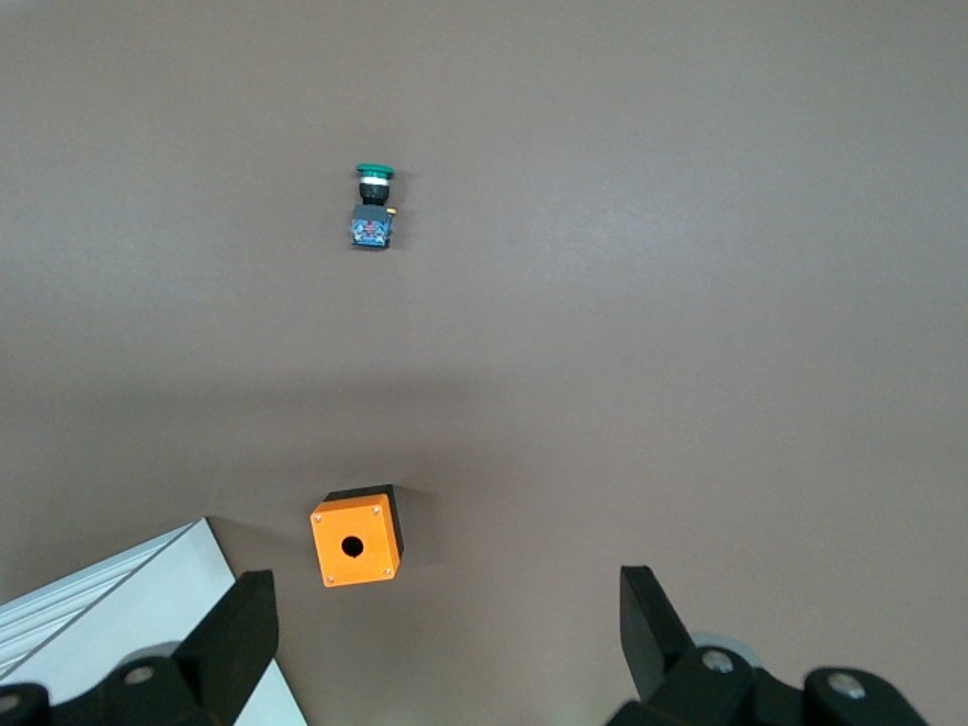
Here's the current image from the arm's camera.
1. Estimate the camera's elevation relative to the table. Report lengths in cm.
~60.5 cm.
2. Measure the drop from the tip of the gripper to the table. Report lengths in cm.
~45.1 cm.
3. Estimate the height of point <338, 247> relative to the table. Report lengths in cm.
~0.0 cm.
